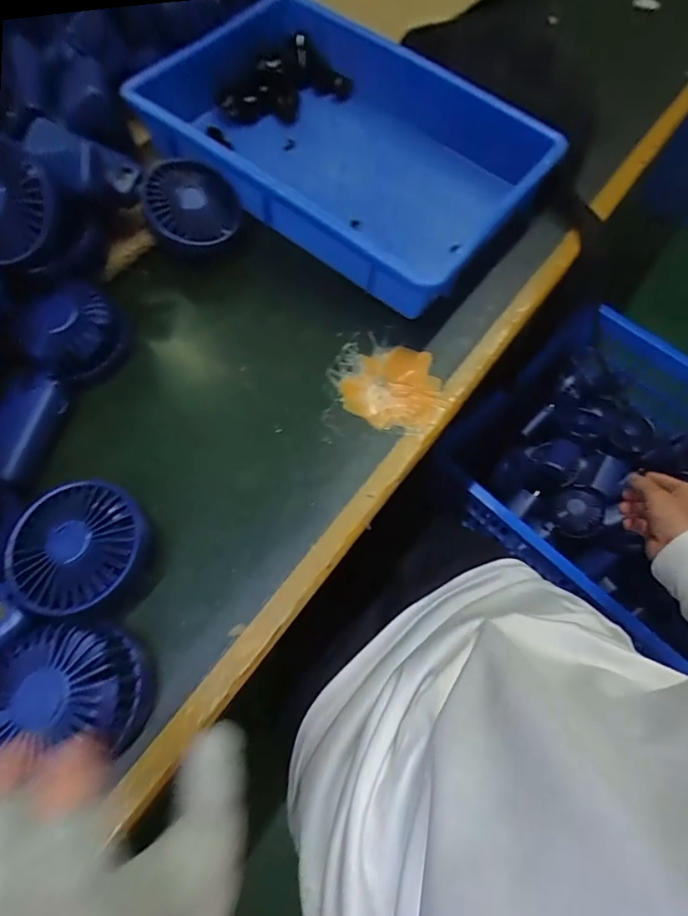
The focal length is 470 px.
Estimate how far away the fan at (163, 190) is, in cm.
42.4
